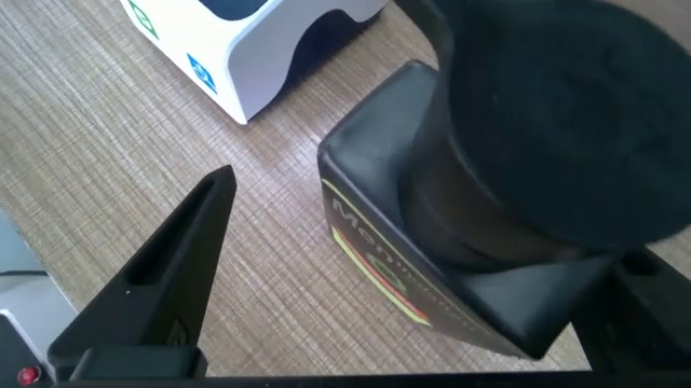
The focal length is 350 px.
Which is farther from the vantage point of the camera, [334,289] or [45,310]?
[45,310]

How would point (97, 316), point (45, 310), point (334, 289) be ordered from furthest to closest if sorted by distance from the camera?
point (45, 310) → point (334, 289) → point (97, 316)

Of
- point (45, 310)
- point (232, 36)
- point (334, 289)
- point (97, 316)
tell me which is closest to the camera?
point (97, 316)

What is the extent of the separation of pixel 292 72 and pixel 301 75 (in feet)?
0.04

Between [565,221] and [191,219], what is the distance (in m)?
0.09

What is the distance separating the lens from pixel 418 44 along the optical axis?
20.2 centimetres

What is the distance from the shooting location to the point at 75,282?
0.525ft

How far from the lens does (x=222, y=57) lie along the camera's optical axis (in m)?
0.14

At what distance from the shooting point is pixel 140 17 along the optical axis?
0.550 ft

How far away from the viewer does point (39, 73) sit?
0.19m

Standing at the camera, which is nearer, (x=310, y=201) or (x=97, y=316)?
(x=97, y=316)

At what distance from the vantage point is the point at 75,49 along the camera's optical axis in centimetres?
19.0

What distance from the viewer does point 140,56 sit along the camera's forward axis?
0.628ft

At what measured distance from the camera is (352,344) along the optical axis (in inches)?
6.16

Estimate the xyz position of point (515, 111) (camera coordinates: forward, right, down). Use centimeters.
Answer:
(4.0, 1.9, -0.9)

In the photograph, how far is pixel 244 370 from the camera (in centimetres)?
15.2

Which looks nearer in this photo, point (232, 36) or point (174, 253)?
point (174, 253)

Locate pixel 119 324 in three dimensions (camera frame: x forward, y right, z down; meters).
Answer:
(0.065, -0.042, 0.025)

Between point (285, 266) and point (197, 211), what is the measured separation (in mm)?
72

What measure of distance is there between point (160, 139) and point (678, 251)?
10.47 inches

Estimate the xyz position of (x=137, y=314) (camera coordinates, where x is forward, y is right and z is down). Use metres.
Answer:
(0.068, -0.040, 0.024)

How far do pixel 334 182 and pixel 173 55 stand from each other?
147 millimetres

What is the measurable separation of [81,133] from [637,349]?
0.762 ft
